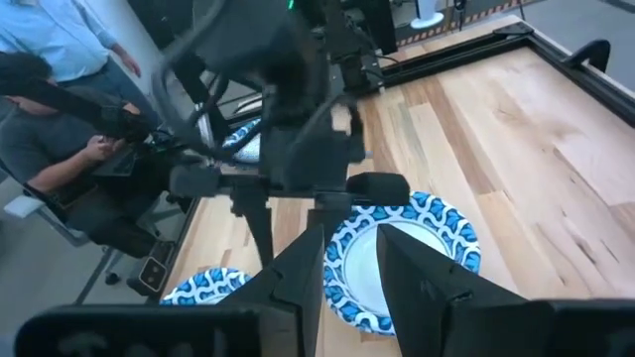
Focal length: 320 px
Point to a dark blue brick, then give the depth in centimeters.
The camera can't see the dark blue brick from here.
